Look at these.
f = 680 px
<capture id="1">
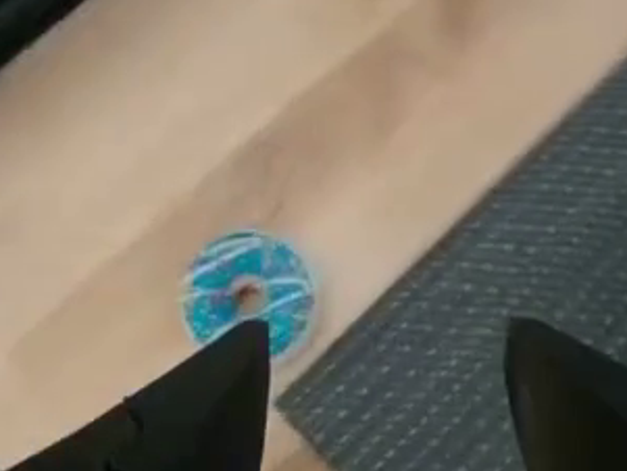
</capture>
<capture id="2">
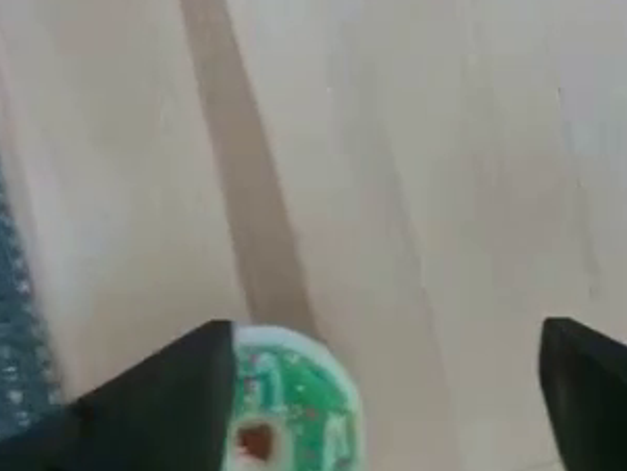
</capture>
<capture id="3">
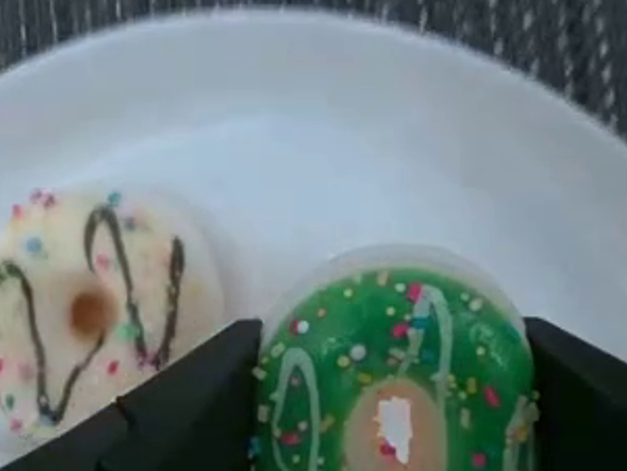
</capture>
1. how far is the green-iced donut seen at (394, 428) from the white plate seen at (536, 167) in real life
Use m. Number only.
0.060
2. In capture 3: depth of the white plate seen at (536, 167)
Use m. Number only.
0.123
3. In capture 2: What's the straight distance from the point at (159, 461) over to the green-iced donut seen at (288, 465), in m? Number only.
0.078
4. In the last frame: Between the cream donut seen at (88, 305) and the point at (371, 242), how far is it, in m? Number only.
0.055
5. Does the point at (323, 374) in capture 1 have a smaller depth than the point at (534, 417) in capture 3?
no
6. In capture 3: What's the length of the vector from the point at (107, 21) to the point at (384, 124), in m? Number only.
0.066
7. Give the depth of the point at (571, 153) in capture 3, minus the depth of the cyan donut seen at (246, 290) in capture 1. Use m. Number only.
-0.112
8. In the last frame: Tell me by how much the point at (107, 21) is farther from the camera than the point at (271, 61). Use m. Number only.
0.022
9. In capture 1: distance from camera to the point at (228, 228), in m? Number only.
0.250
